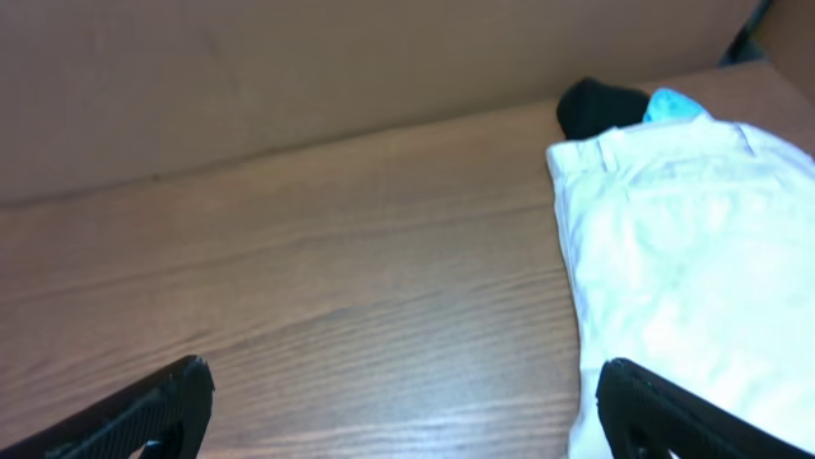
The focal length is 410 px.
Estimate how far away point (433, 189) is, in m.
0.52
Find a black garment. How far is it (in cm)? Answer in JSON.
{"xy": [599, 107], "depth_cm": 51.5}
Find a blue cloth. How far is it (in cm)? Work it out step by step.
Location: (674, 105)
Opposite edges: (648, 105), (701, 105)
Apparent span = 701 - 648 = 53 px
Actual span ~ 6.0 cm
Depth = focal length * actual span / apparent span = 410 * 6.0 / 53 = 46.4 cm
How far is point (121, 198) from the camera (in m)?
0.59
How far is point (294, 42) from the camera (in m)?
0.45
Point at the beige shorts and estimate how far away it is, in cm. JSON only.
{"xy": [675, 256], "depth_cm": 38.1}
